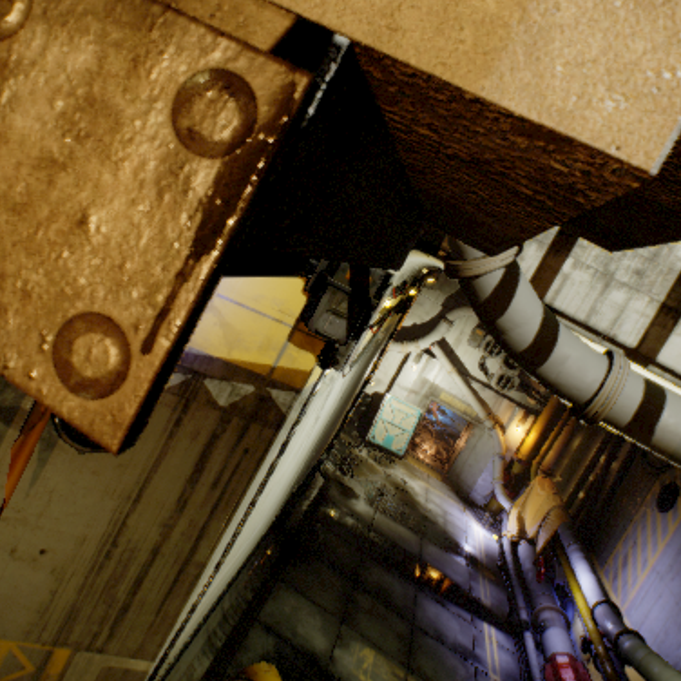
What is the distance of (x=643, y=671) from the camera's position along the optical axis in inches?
447

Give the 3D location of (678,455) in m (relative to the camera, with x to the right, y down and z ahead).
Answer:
(2.59, 0.85, 4.76)

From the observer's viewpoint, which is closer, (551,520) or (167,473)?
(167,473)

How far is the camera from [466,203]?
128cm

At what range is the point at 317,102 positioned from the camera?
0.57 m

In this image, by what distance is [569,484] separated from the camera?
22799 millimetres

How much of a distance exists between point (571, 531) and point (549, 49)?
1897cm

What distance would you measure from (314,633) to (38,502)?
25.6ft

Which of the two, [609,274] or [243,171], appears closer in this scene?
[243,171]

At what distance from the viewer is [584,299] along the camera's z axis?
17.2 ft

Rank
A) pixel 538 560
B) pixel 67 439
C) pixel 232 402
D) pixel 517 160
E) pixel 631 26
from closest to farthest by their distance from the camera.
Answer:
pixel 631 26, pixel 517 160, pixel 67 439, pixel 232 402, pixel 538 560

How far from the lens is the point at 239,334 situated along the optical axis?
5.46m

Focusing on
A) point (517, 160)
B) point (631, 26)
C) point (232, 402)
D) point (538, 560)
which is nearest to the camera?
point (631, 26)

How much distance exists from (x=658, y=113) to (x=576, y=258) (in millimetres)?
5068

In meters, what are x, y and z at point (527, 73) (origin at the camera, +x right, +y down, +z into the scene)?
(0.18, -0.26, 0.53)

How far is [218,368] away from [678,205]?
15.1 feet

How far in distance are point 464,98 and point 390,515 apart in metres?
18.6

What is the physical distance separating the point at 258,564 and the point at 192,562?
6.68 metres

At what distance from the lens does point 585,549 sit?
1687 centimetres

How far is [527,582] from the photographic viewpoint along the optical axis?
18.2 m

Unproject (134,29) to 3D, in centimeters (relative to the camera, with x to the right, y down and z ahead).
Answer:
(-21, -32, 56)

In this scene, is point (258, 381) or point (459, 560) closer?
point (258, 381)

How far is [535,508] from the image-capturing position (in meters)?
20.6
